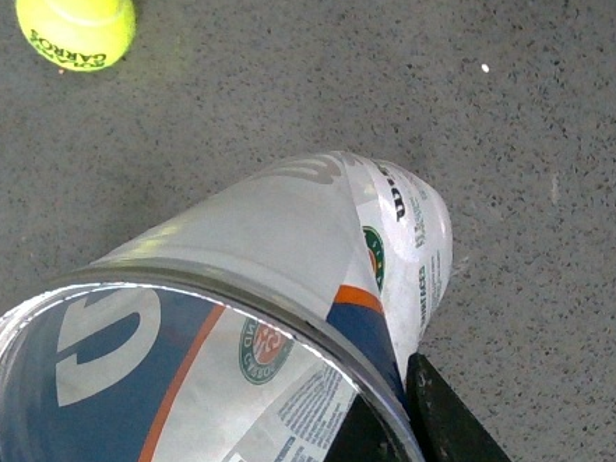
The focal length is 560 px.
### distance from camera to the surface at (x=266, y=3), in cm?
35.8 cm

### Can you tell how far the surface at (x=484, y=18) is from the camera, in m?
0.309 m

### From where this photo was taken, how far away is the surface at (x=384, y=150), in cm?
33.4 cm

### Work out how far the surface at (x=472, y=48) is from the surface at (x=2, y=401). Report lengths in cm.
29.3 cm

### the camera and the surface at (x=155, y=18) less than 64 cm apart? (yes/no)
yes

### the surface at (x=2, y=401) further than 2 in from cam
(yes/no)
yes

